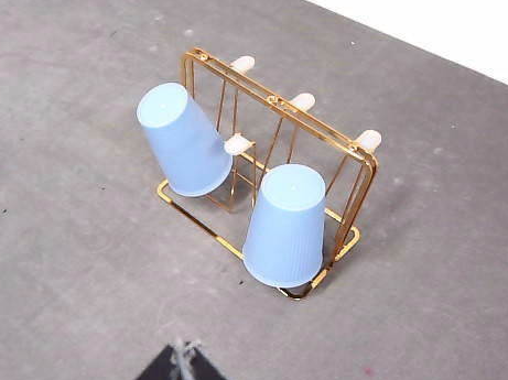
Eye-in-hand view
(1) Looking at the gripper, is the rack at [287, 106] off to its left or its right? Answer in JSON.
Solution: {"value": "right"}
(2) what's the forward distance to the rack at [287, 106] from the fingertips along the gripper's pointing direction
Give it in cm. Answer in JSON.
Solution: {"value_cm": 33.0}
